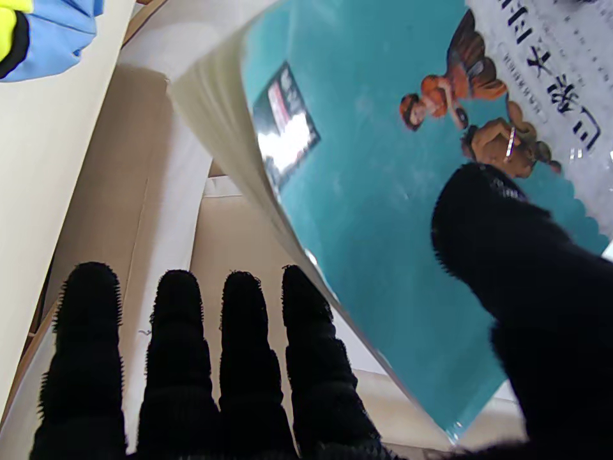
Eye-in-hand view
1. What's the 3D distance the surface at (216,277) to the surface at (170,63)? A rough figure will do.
~35 cm.
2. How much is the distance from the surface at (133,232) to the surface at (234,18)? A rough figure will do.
~42 cm.
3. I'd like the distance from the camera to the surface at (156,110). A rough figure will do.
~50 cm.
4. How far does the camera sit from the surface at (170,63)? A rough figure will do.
~54 cm.
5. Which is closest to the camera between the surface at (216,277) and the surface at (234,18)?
The surface at (216,277).
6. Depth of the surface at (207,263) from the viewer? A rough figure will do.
~48 cm.
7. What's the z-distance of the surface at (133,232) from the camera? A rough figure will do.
~45 cm.
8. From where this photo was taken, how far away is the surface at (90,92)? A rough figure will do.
~39 cm.
